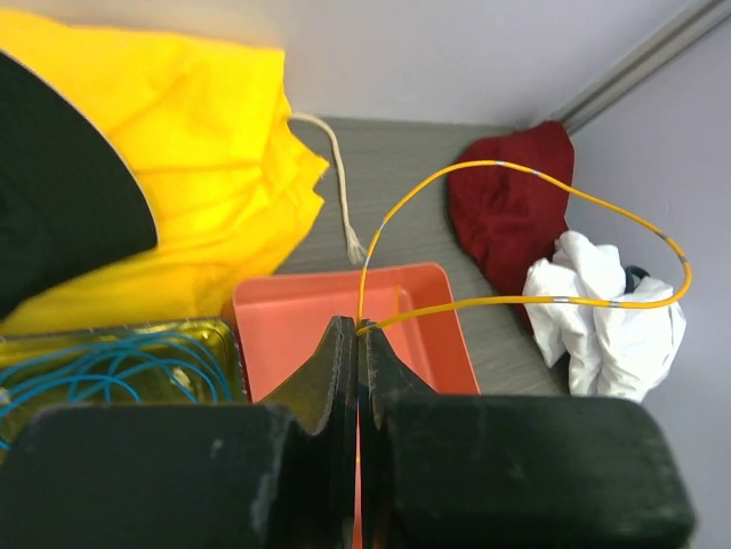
is the camera less than 50 in away from point (x=508, y=178) yep
Please compute the straight-line distance between point (x=651, y=236) and point (x=264, y=217). I need it in inches. 18.0
Distance of point (x=55, y=360) from the lens, in inches? 10.6
depth from camera for point (x=651, y=236)
I need it in inches. 21.0
I'd like the distance from the camera to point (x=643, y=177). I need it in inches. 21.0
How far away from the viewer does point (x=560, y=119) sit, in inches? 23.4
camera to point (x=586, y=230) distance pls
I need it in inches. 23.7
